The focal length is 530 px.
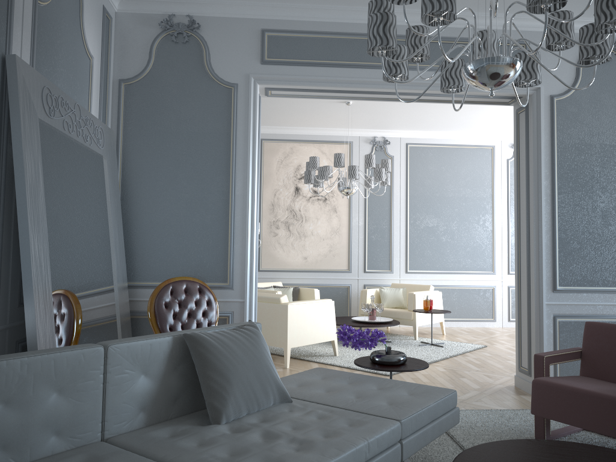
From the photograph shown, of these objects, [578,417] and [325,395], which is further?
[578,417]

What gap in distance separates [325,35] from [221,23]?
29.2 inches

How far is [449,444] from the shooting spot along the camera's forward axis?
2771mm

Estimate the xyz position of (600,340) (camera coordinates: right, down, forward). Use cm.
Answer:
(163, 66, 297)

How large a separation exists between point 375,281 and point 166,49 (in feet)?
15.2

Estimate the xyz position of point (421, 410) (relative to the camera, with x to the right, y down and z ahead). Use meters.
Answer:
(0.46, 0.76, 2.16)

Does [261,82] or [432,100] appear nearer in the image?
[261,82]

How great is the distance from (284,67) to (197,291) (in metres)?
1.68

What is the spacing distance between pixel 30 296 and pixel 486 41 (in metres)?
2.18

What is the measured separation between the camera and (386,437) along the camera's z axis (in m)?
1.89

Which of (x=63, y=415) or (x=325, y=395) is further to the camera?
(x=325, y=395)

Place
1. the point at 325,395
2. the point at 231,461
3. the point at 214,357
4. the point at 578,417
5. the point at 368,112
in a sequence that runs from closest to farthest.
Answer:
the point at 231,461 → the point at 214,357 → the point at 325,395 → the point at 578,417 → the point at 368,112

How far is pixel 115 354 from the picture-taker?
1810mm

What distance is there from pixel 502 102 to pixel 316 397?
9.46 ft

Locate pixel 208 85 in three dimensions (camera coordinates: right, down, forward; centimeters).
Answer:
(-70, -96, 375)

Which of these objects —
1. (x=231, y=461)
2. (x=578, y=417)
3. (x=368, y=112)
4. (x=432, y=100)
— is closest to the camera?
(x=231, y=461)

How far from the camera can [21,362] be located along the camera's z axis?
5.11 feet

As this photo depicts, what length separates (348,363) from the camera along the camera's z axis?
4.82m

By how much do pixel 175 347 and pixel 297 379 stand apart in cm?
83

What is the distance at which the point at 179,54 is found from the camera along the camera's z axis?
3.75 metres

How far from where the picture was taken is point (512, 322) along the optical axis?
24.7 feet

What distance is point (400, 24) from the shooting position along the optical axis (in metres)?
3.88

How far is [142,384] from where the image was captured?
1.90 metres
